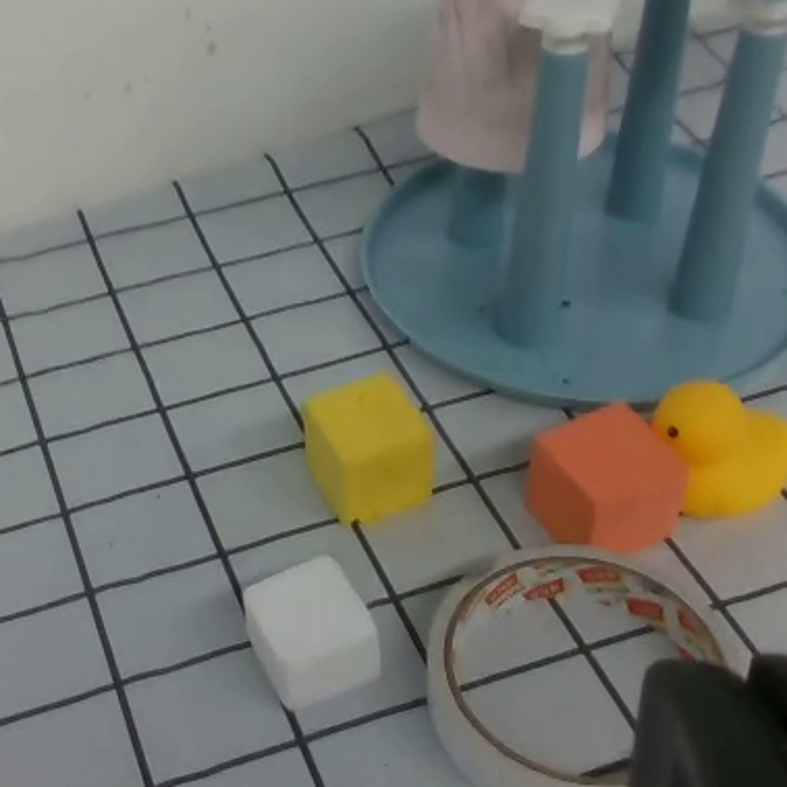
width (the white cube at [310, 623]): 36 mm
